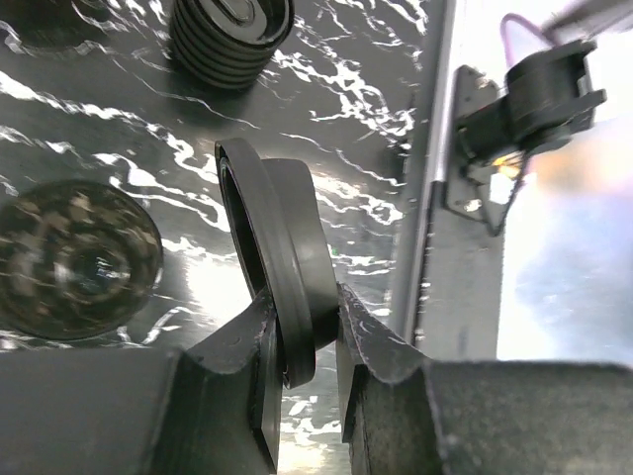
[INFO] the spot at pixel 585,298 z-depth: 53.4 cm.
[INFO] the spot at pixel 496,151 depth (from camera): 43.1 cm.
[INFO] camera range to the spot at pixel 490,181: 47.2 cm.
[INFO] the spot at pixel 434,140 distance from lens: 46.3 cm.
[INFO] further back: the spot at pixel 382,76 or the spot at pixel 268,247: The spot at pixel 382,76.
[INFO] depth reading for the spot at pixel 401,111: 44.6 cm.
